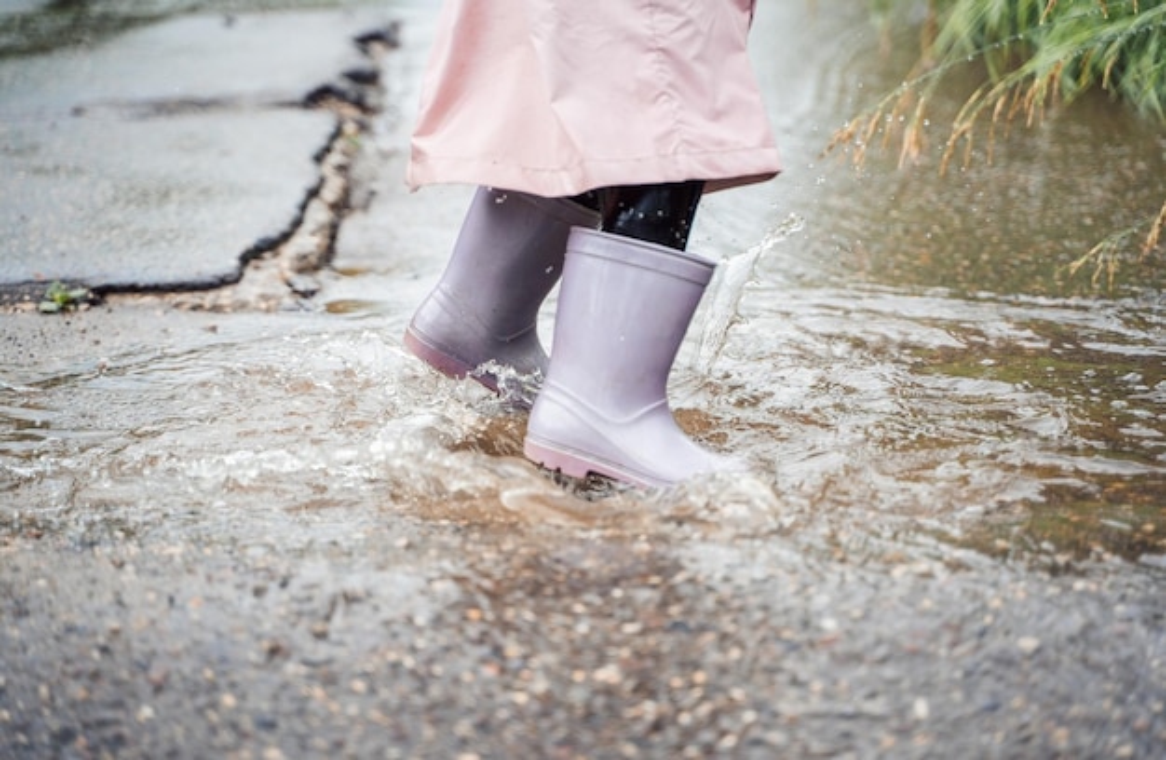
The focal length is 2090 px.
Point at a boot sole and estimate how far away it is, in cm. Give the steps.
Pixel: (582, 464)
Endpoints: (522, 447), (665, 487)
Apparent size = √((665 - 522)² + (487 - 447)²) = 148 px
Physical size ≈ 13.0 cm
Distance from the camera = focal length × physical size / apparent size = 2090 × 13.0 / 148 = 183.6 cm
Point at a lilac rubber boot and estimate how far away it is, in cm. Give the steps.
Pixel: (619, 364)
Endpoints: (611, 477), (626, 237)
Apparent size = √((626 - 611)² + (477 - 237)²) = 240 px
Physical size ≈ 21.0 cm
Distance from the camera = focal length × physical size / apparent size = 2090 × 21.0 / 240 = 182.9 cm
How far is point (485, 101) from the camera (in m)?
1.82
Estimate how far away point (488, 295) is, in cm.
203.8
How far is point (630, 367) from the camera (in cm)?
182.1
